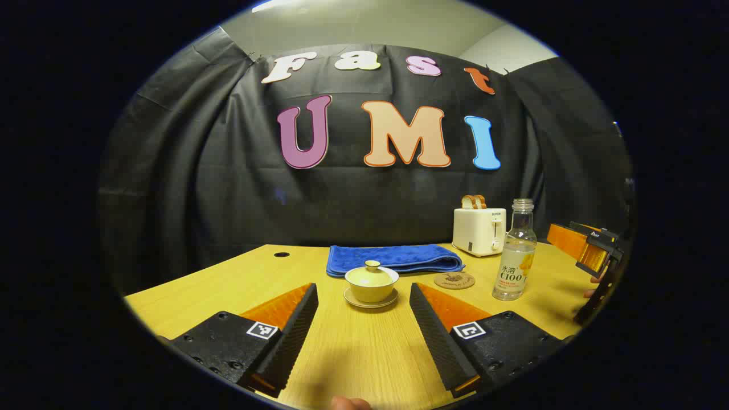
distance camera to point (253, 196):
647 mm.
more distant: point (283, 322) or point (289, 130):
Point (289, 130).
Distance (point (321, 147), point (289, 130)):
204 mm.
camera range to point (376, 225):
671 mm.
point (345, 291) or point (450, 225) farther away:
Point (450, 225).
